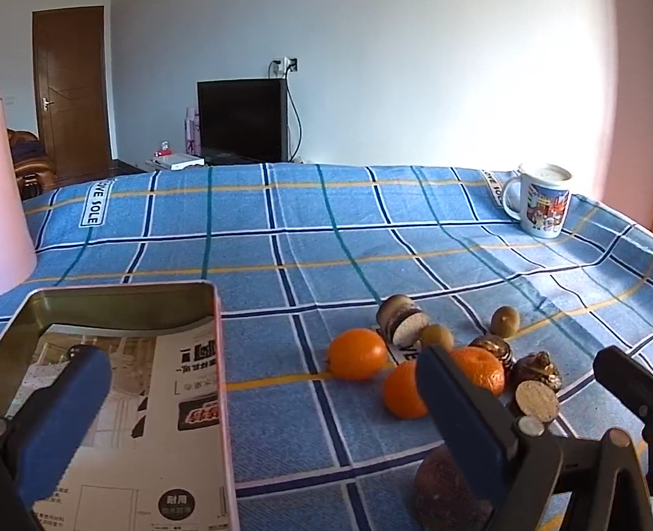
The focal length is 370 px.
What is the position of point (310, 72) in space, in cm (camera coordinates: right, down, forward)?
(-4.8, -92.3, 161.0)

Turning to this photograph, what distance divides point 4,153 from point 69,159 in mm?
4172

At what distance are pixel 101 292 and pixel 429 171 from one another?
1.622 ft

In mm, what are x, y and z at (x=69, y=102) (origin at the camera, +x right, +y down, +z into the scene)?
(-2828, -1838, 3105)

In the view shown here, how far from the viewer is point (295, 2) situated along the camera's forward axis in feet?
4.894

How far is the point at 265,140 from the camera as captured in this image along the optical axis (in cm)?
172.3

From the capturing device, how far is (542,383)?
0.216 m

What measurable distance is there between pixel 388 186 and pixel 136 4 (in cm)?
361.7

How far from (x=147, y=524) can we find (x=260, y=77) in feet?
6.836

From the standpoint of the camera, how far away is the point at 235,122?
1831 millimetres

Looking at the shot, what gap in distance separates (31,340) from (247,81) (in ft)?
5.766

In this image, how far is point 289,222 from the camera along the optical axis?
456 millimetres

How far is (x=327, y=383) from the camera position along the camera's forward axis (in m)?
0.236

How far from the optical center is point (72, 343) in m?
0.230

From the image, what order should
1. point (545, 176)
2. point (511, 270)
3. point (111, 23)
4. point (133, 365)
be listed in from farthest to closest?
point (111, 23)
point (545, 176)
point (511, 270)
point (133, 365)

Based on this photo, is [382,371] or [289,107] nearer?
[382,371]

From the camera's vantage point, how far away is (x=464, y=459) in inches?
3.10

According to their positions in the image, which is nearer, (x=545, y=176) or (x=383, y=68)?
(x=545, y=176)

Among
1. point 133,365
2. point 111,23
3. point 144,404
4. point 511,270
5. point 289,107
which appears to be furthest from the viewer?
point 111,23

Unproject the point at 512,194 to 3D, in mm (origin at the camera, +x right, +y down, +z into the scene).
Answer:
(319, -112, 561)

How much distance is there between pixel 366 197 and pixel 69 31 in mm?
4380

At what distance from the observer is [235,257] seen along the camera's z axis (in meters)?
0.389

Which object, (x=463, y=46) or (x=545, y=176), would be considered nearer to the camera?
(x=545, y=176)
